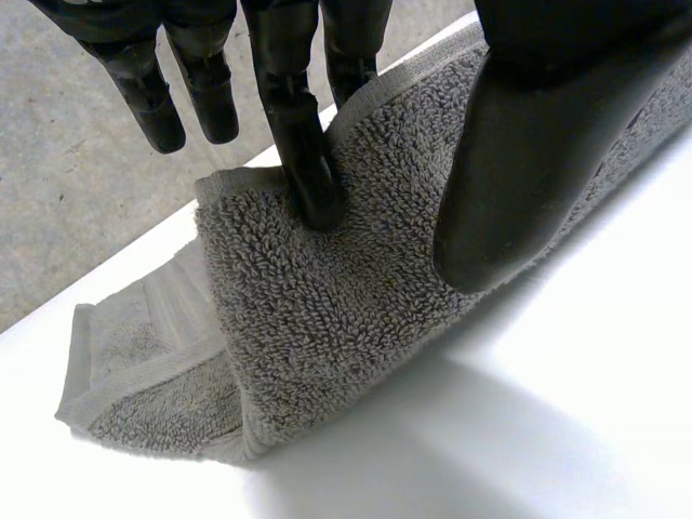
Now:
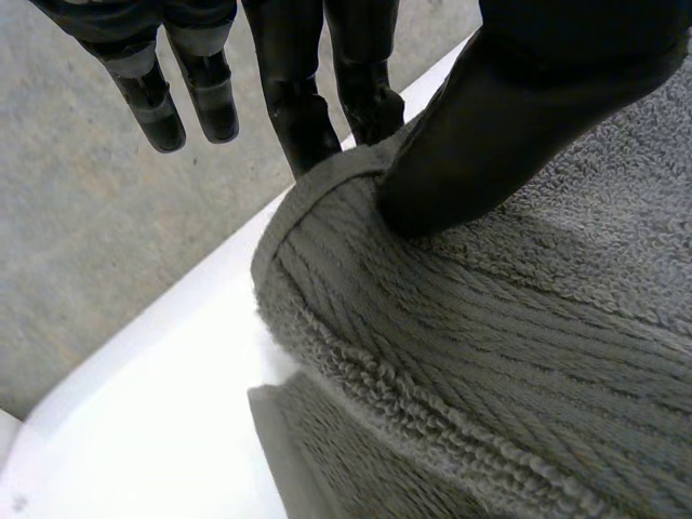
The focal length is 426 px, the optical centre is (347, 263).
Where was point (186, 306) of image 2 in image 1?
[33, 333]
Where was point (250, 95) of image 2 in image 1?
[122, 140]
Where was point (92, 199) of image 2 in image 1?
out of view
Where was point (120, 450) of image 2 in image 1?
out of view
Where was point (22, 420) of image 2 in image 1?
out of view
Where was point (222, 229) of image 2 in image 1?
[87, 261]
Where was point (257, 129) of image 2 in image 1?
[128, 170]
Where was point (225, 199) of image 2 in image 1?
[92, 233]
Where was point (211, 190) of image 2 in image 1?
[77, 224]
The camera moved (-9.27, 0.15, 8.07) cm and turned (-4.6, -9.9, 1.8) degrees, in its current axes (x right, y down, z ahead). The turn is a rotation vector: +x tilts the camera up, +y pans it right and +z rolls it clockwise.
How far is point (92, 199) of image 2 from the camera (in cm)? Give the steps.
Match in image 1: out of view, so can't triangulate
Depth: about 49.1 cm
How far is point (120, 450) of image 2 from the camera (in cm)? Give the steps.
Match in image 1: out of view, so can't triangulate
Depth: about 29.5 cm
